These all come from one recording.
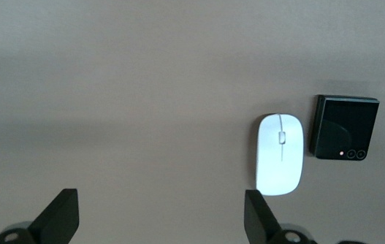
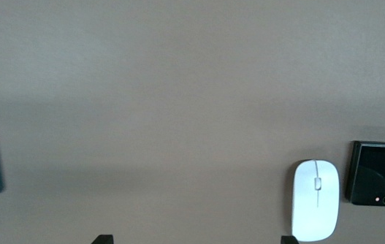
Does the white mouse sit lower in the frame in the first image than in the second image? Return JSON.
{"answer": "no"}
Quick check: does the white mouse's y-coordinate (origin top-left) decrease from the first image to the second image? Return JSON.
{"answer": "no"}
